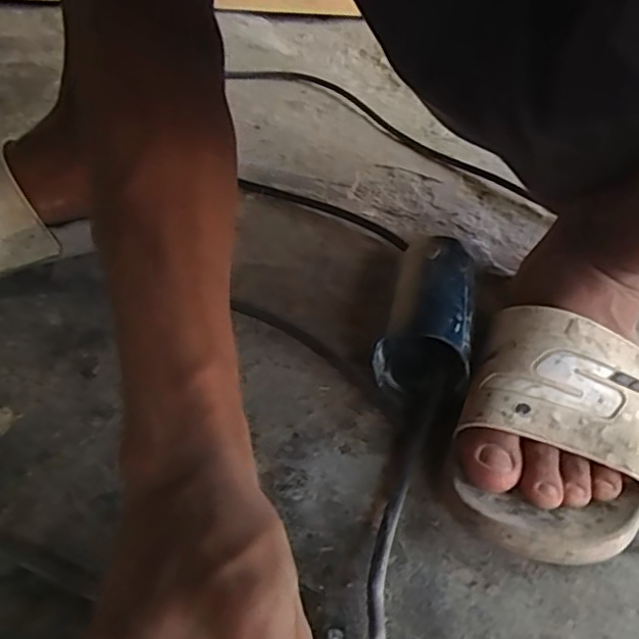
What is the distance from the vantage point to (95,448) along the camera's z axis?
1.044 ft

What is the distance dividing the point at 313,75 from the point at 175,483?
67.6 centimetres

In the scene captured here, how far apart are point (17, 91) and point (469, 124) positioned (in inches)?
19.82

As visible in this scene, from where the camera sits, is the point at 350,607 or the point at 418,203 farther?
the point at 418,203

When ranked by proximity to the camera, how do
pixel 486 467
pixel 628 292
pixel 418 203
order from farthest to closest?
pixel 418 203
pixel 628 292
pixel 486 467

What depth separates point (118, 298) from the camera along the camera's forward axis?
0.872ft

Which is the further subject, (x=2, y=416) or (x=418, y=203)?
(x=418, y=203)

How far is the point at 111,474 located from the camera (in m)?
0.31

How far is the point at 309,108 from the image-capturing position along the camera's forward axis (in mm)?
688

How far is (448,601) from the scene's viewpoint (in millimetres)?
280

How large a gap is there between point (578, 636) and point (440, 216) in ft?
1.13

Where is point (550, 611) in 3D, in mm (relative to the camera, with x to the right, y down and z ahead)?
(110, 139, 283)

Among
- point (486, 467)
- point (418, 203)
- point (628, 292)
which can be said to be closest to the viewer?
point (486, 467)

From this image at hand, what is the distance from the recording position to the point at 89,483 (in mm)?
302

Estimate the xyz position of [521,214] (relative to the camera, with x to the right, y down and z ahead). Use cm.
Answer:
(18.0, -9.3, 54.8)

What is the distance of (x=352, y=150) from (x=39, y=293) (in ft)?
1.12

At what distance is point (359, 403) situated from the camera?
36.0 cm

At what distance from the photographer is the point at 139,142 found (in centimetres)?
28.1

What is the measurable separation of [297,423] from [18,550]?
0.508 feet

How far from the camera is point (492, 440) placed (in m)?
0.31

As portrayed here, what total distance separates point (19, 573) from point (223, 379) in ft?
0.44

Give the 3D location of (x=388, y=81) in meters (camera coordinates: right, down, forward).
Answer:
(0.088, -0.306, 0.789)

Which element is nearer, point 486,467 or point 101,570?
point 101,570
